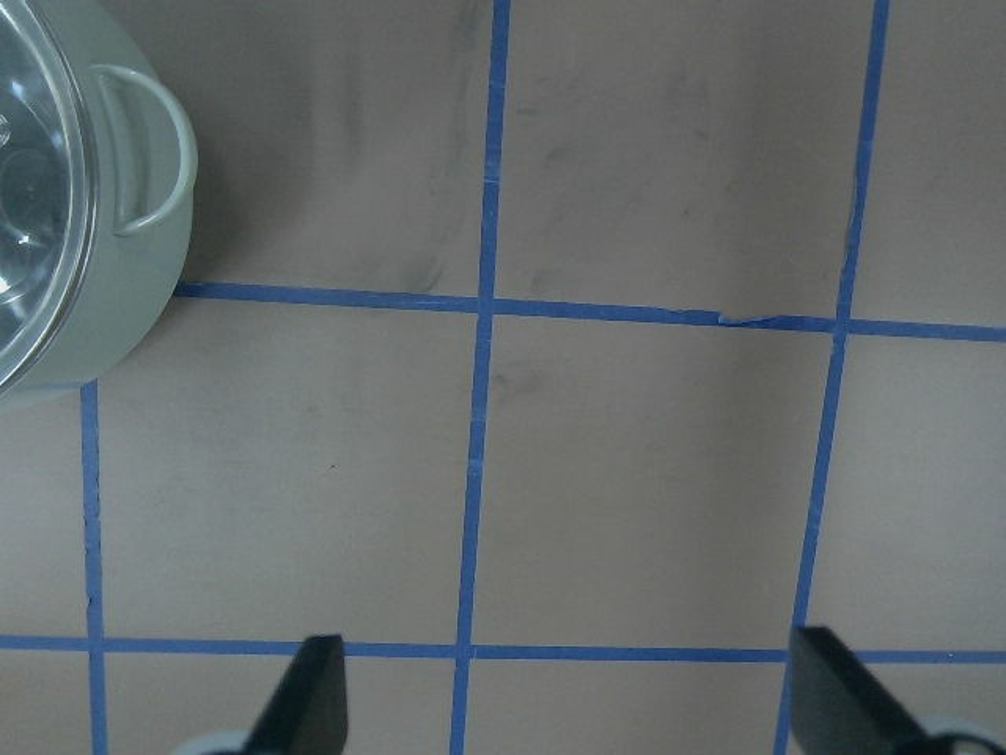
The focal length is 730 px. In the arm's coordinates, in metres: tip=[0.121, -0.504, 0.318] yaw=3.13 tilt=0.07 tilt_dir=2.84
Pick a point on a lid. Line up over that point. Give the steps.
Lid: pixel (47, 195)
Going straight down, the gripper lands at: (492, 412)
Offset right in the image ≈ -0.242 m
Offset up in the image ≈ 0.133 m
Image right, in the arm's axes = (cos(yaw), sin(yaw)) = (cos(3.13), sin(3.13)) = (-1.000, 0.012)
Image up, in the arm's axes = (-sin(yaw), cos(yaw)) = (-0.012, -1.000)
Move = offset right × image right + offset up × image up = -0.242 × (-1.000, 0.012) + 0.133 × (-0.012, -1.000) = (0.240, -0.136) m
Goal = tip + move = (0.121, -0.504) + (0.240, -0.136) = (0.361, -0.640) m
Length of the move = √(0.240² + (-0.136)²) = 0.276 m
Lined up to begin with (within 0.02 m)? 0.276 ≥ 0.02, so no
